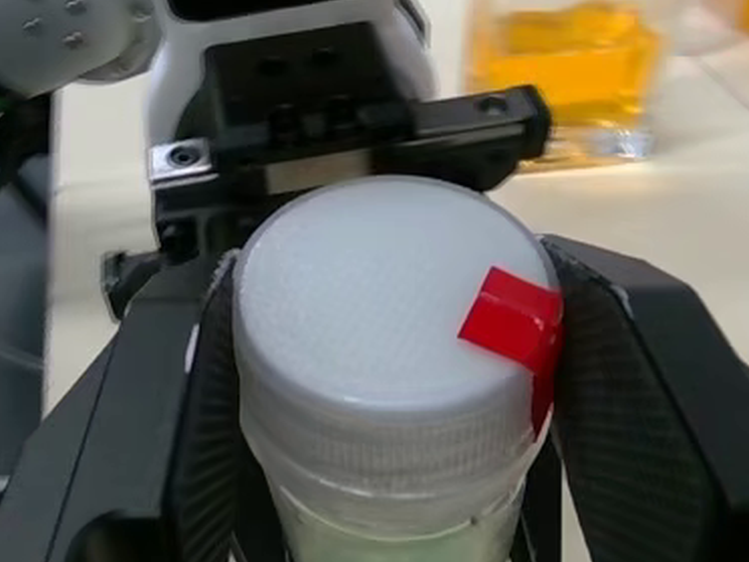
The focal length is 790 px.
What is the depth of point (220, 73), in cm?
14.3
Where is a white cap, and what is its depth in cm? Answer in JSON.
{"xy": [389, 424], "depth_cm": 7.7}
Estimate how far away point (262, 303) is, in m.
0.087
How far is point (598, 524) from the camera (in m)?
0.079
